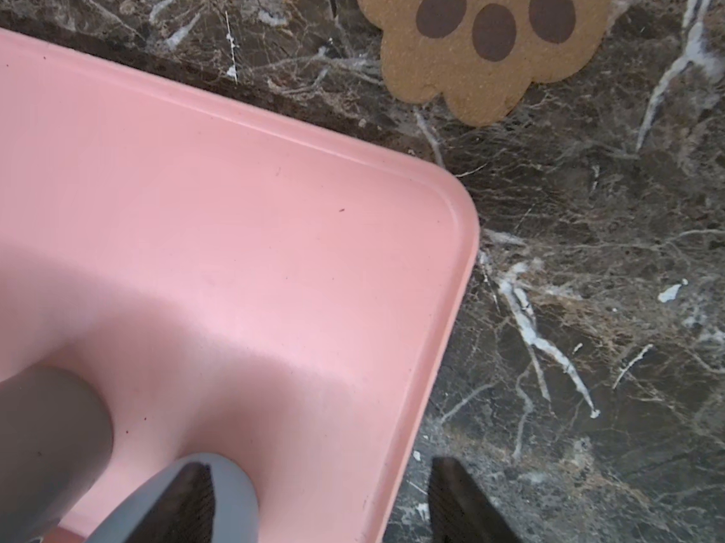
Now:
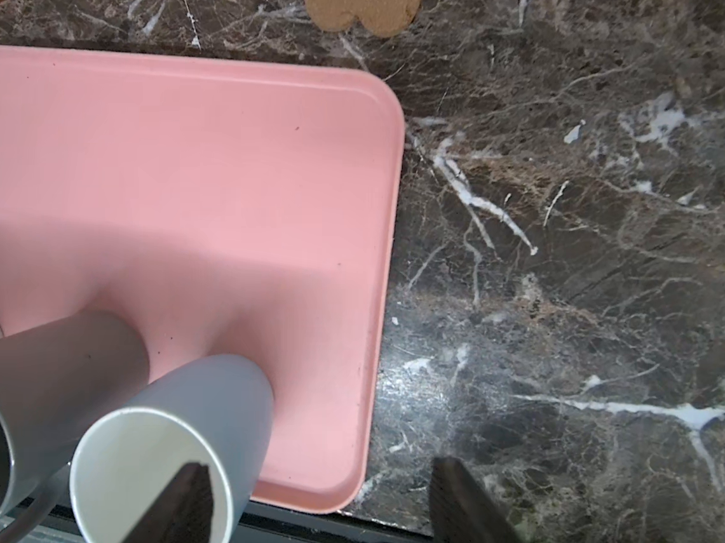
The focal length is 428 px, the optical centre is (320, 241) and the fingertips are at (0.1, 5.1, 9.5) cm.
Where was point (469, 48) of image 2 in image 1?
[570, 163]
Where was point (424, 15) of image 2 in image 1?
[523, 110]
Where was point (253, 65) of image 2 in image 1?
[300, 125]
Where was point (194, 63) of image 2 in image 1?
[226, 104]
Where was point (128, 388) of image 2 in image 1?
[85, 474]
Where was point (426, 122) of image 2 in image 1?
[500, 238]
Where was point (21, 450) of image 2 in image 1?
out of view
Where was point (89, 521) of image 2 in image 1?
out of view
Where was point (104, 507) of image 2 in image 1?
out of view
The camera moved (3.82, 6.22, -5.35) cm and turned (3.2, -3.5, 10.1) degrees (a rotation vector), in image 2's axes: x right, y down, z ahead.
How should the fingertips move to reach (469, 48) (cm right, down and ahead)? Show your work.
In image 1: (570, 163)
Lens distortion: small
Without the rotation = (570, 163) rotated by (-3.2, 3.5, -10.1) degrees = (587, 139)
Shift in x = 587 - 469 = 118 px
Pixels from centre = 587 - 320 = 267 px
Depth = (focal length × move right - pixels from centre × move ahead) / shift = (428 × 3.82 - 267 × (-5.35)) / 118 = (1634.96 - (-1428.45)) / 118 = 3063.41 / 118 = 26.0 cm
Right of the camera ≈ 9.1 cm
Down from the camera ≈ -10.9 cm
Offset = (right, down, depth) - fingertips = (9.1, -10.9, 26.0) - (0.1, 5.1, 9.5) = (9.0, -16.0, 16.5) cm
Between the fingers? no
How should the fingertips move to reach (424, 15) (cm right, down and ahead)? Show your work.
In image 1: (523, 110)
Lens distortion: small
Without the rotation = (523, 110) rotated by (-3.2, 3.5, -10.1) degrees = (527, 96)
Shift in x = 527 - 424 = 103 px
Pixels from centre = 527 - 320 = 207 px
Depth = (focal length × move right - pixels from centre × move ahead) / shift = (428 × 3.82 - 207 × (-5.35)) / 103 = (1634.96 - (-1107.45)) / 103 = 2742.41 / 103 = 26.6 cm
Right of the camera ≈ 6.5 cm
Down from the camera ≈ -13.1 cm
Offset = (right, down, depth) - fingertips = (6.5, -13.1, 26.6) - (0.1, 5.1, 9.5) = (6.4, -18.2, 17.1) cm
Between the fingers? no
